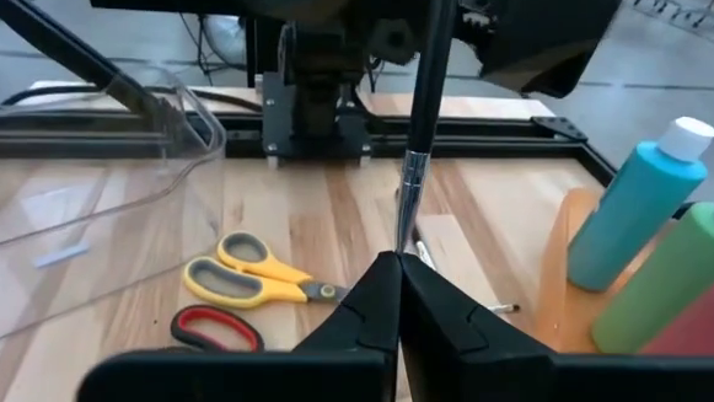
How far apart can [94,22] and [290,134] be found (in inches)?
123.51

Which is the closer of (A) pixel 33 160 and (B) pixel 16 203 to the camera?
(B) pixel 16 203

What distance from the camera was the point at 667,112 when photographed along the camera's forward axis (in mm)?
3016

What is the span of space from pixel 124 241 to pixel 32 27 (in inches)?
8.60

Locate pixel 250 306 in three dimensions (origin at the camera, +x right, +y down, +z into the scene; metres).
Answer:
(-0.083, 0.082, 0.312)

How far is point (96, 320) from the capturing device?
29.2 cm

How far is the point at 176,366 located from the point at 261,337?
10.74 inches

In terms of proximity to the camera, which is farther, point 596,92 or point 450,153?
point 596,92

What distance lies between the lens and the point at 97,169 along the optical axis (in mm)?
422

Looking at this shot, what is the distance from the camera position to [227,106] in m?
0.555

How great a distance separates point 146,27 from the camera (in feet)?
9.302

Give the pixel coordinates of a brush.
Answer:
(423, 114)

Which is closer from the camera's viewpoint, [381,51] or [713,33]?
[381,51]

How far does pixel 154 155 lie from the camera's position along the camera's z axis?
0.445m

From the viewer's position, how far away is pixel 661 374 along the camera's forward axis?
3.5 centimetres

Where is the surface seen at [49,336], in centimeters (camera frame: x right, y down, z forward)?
(-21.4, 9.4, 27.9)

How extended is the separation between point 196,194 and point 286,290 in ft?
0.339

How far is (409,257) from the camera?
10.1 cm
